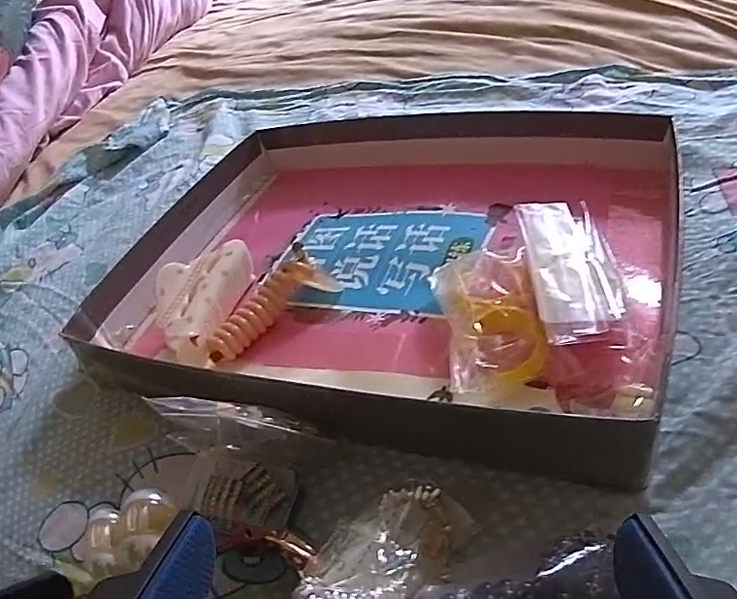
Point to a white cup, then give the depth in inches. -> no white cup visible
Where in the image do you see any box, and how far from the camera (in inches)? -> <371, 418>, 8.7 inches
how far away is the surface at <136, 298> from the surface at <586, 586>
Give it in inches. -> 12.1
